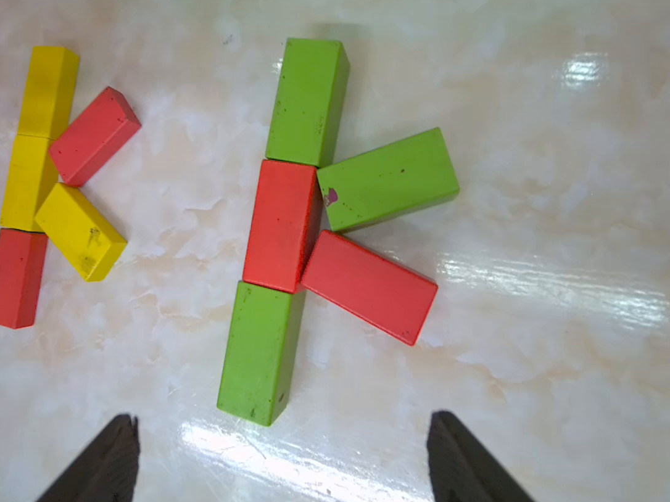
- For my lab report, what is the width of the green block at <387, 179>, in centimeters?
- 3.0 cm
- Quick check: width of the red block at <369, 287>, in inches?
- 1.1 in
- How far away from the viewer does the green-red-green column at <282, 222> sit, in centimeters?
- 20.4 cm
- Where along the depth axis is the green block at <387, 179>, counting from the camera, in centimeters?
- 19.1 cm
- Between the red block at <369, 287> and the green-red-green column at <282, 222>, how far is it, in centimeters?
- 5.0 cm
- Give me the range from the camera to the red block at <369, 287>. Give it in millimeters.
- 191 mm
